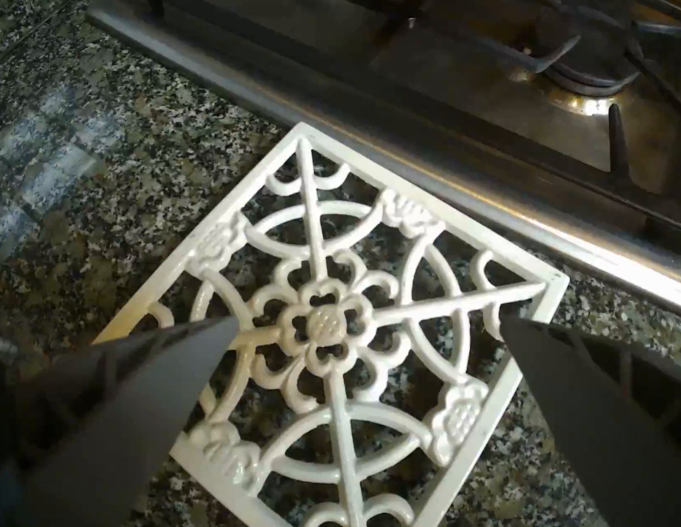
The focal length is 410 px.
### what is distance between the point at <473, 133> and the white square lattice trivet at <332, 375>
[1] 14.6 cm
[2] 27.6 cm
1

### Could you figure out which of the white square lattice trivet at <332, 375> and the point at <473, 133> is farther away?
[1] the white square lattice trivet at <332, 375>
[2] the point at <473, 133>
2

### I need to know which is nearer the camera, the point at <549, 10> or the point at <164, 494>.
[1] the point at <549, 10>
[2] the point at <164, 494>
2

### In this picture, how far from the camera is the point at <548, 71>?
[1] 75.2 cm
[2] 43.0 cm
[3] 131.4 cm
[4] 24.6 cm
4

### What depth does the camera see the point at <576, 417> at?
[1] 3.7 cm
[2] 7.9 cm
2

